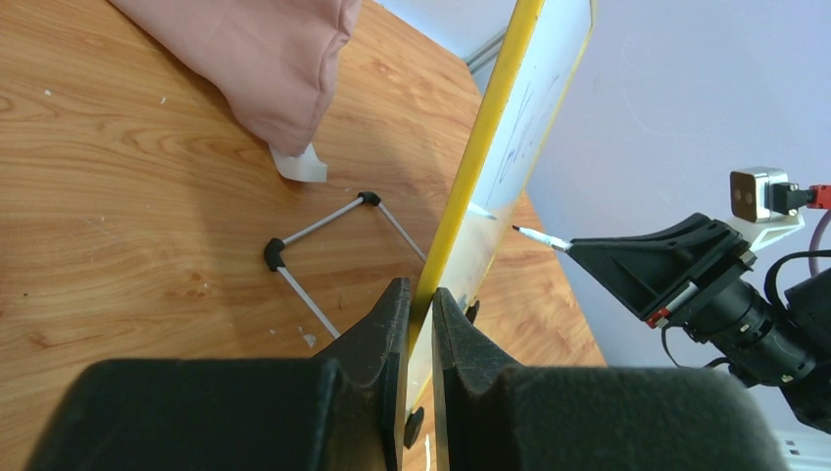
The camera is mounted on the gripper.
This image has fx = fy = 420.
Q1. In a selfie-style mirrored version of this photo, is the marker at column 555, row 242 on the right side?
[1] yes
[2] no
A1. [2]

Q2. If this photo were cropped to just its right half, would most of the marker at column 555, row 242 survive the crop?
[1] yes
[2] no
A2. [1]

